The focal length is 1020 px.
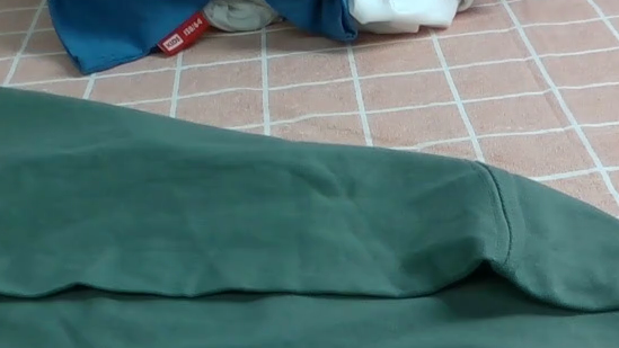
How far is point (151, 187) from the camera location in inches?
17.21

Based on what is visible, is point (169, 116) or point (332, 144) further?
point (169, 116)

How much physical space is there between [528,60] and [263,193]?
192 millimetres

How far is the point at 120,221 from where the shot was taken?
42.8 cm

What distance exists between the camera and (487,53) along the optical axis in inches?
21.89

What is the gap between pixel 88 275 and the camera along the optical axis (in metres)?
0.405

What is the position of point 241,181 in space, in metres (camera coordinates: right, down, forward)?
(-0.028, 0.003, 0.431)

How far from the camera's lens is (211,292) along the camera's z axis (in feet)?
1.278

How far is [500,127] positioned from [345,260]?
0.427 feet

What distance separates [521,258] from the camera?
0.363m

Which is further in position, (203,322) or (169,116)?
(169,116)

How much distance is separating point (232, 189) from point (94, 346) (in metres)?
0.093

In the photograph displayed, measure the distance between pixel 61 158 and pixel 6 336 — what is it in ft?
0.326

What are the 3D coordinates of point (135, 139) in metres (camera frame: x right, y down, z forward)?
(-0.077, -0.015, 0.458)

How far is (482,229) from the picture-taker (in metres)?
0.371

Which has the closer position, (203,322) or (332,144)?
(203,322)

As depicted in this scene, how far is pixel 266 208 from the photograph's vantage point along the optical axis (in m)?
0.420

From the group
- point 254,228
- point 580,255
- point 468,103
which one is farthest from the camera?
point 468,103

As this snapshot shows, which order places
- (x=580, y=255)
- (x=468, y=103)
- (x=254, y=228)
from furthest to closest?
(x=468, y=103) > (x=254, y=228) > (x=580, y=255)

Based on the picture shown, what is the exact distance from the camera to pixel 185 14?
1.924 ft

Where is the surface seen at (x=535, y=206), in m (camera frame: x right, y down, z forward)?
(0.085, 0.012, 0.384)

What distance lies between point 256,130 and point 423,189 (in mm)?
120

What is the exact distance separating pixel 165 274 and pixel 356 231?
0.254ft
